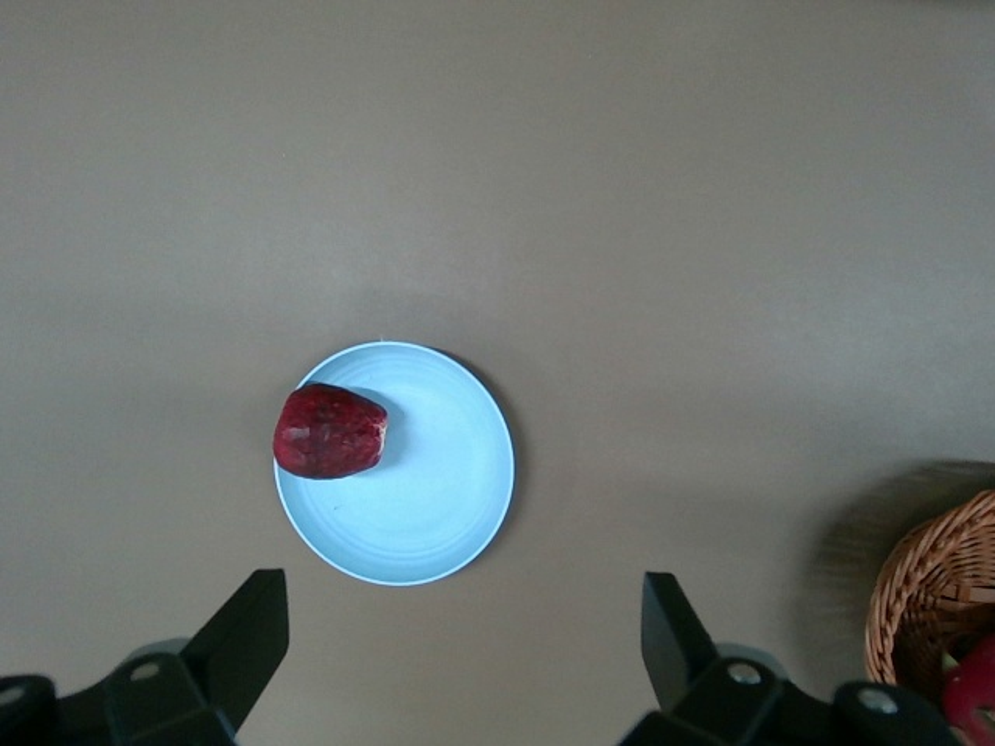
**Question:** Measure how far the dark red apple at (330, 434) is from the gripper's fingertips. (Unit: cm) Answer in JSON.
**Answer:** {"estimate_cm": 30.5}

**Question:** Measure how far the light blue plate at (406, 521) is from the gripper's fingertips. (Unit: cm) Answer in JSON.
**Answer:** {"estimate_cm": 35.2}

